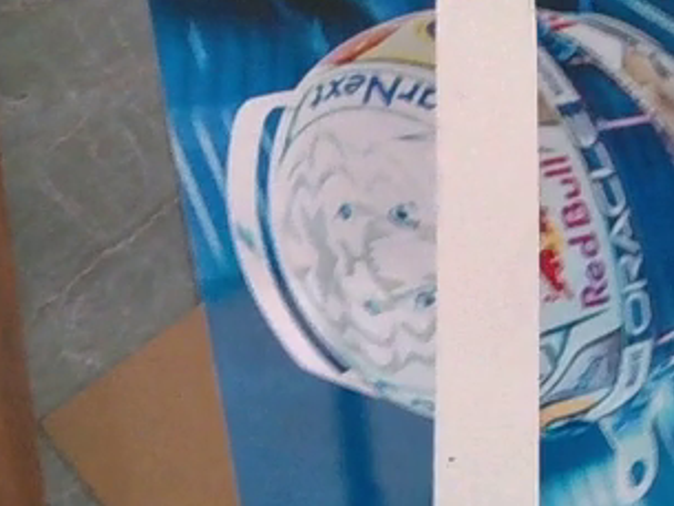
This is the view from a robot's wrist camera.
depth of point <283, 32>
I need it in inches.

10.2 inches

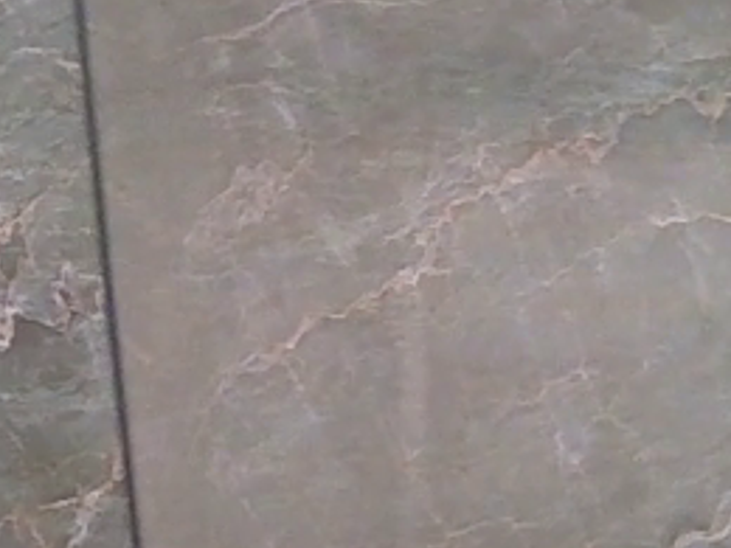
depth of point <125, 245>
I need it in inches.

6.5 inches

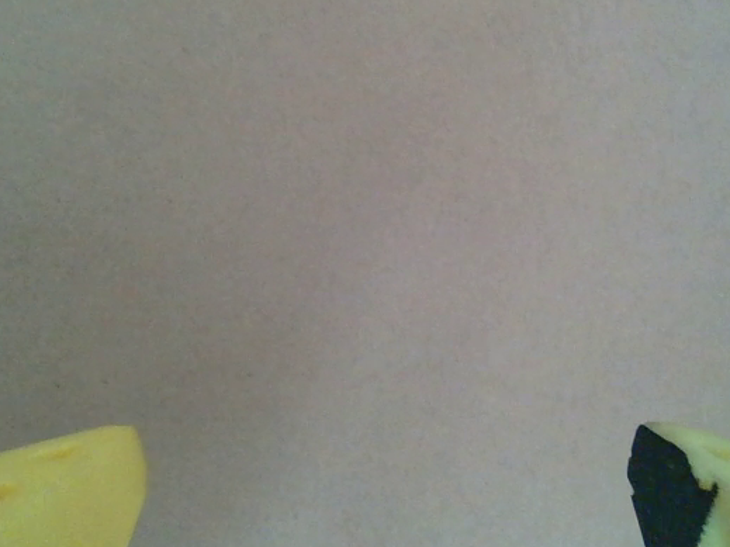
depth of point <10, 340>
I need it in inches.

5.5 inches

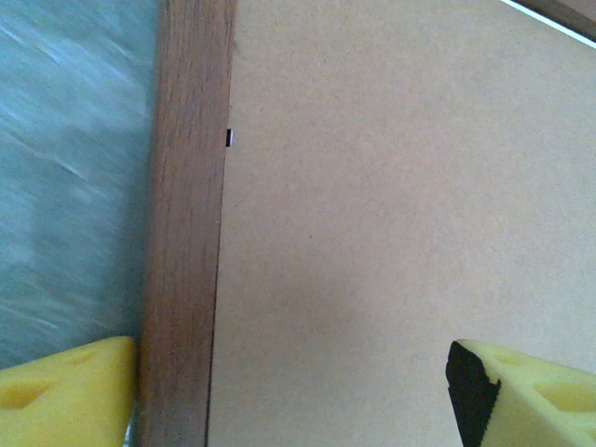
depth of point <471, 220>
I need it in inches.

5.7 inches

